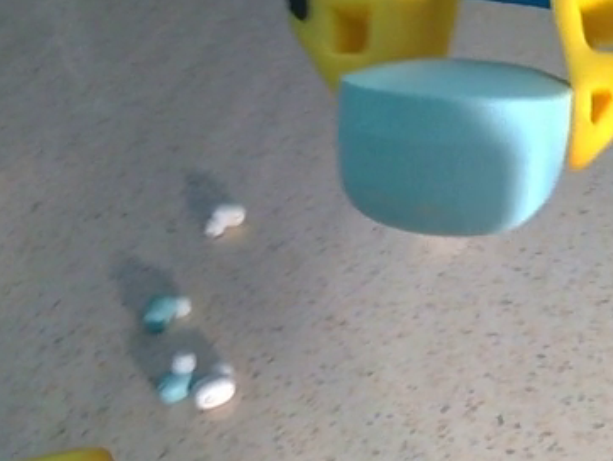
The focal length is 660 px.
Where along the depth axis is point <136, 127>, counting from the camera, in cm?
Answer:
52.6 cm
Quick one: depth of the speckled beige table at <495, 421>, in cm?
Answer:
32.4 cm
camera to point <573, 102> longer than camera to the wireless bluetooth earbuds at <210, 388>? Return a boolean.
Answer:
false
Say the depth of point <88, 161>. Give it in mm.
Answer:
499 mm
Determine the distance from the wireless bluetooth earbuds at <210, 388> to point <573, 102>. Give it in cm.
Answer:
25.8 cm
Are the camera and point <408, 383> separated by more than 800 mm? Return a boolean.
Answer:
false
